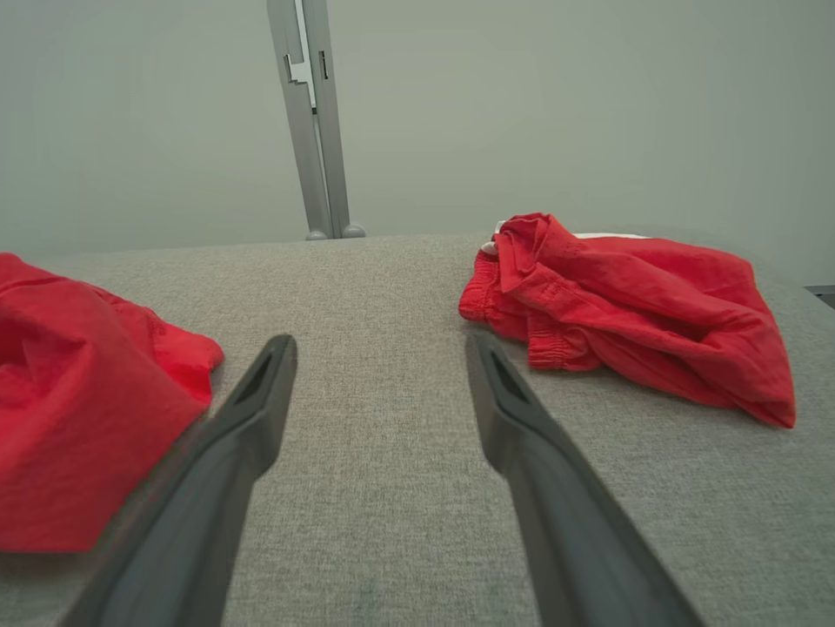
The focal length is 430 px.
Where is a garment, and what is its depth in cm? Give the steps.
Position in the image: (25, 409)
Edge pixels: (14, 551), (17, 257)
Span in the image = √((17 - 14)² + (551 - 257)²) = 294 px
Physical span ≈ 10.5 cm
Depth = focal length · physical span / span in the image = 430 · 10.5 / 294 = 15.4 cm
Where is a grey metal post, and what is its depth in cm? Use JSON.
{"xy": [312, 122], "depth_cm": 59.7}
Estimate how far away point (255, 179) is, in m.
0.635
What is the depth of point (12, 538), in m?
0.143
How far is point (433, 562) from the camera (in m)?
0.159
